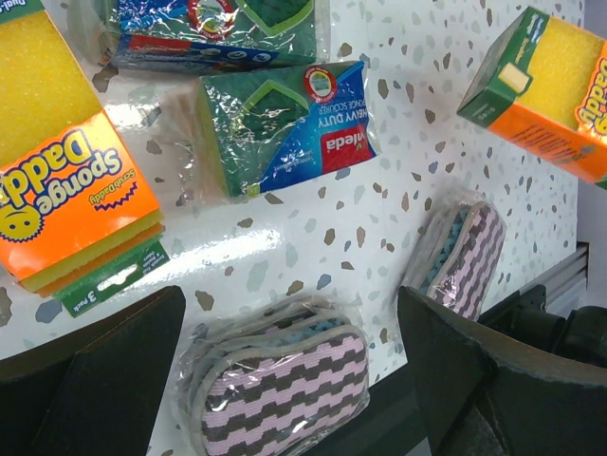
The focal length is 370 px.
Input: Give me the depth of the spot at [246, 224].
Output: Seen from the camera, the spot at [246, 224] lies at a depth of 29.2cm.
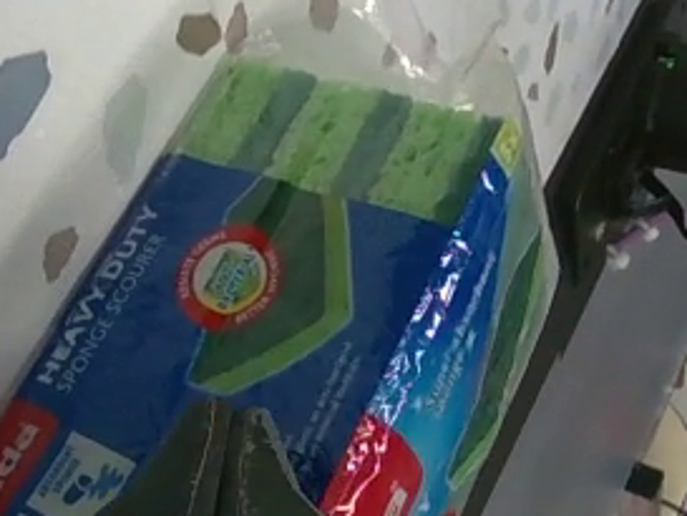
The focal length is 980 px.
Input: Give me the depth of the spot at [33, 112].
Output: Seen from the camera, the spot at [33, 112] lies at a depth of 15.6cm.
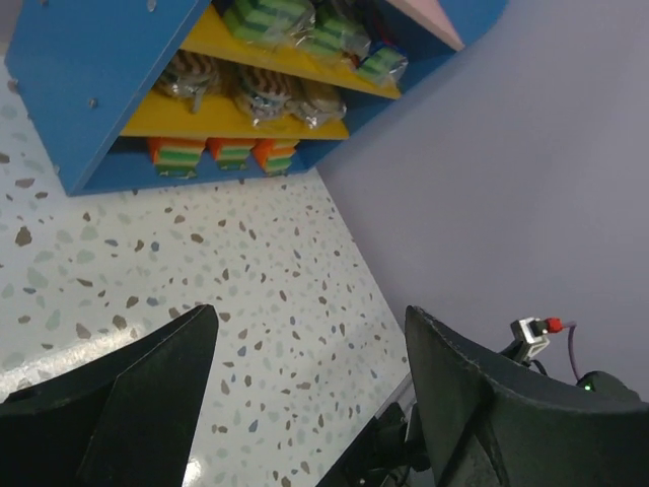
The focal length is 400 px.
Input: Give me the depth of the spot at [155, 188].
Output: Seen from the camera, the spot at [155, 188] lies at a depth of 58.5cm.
